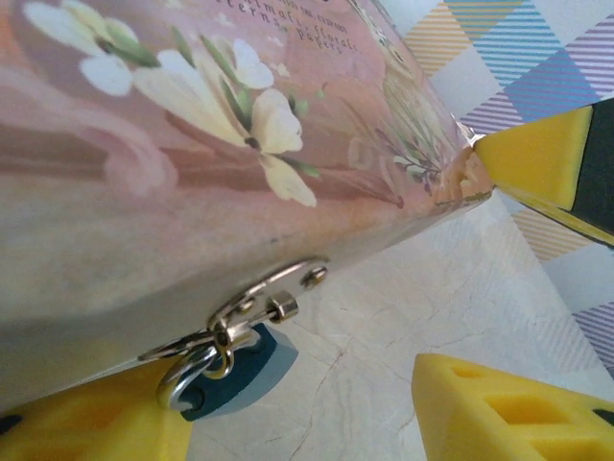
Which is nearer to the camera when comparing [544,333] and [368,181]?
[368,181]

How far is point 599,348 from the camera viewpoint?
0.558m

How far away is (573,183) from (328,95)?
0.325 ft

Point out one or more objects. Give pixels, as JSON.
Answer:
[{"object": "hasp", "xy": [259, 293]}, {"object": "pink tin", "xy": [192, 173]}, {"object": "padlock", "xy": [240, 367]}]

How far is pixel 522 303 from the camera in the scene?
1.264 ft

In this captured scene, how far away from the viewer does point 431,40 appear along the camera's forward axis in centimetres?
61.9

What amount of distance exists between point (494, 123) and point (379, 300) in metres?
0.504

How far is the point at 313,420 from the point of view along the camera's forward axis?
0.141 meters

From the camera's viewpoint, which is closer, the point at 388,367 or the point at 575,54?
the point at 388,367

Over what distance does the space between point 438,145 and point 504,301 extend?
0.295m

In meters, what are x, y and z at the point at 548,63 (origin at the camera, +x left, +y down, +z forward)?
(-0.354, -0.241, 0.534)

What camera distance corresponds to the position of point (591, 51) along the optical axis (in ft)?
1.658

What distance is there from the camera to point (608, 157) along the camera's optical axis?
0.396 feet

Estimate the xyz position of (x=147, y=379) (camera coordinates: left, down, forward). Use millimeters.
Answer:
(31, 30, 75)

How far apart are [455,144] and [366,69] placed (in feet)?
0.157

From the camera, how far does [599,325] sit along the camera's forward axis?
0.552 metres

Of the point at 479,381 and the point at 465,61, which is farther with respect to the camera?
the point at 465,61

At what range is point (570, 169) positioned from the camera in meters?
0.124
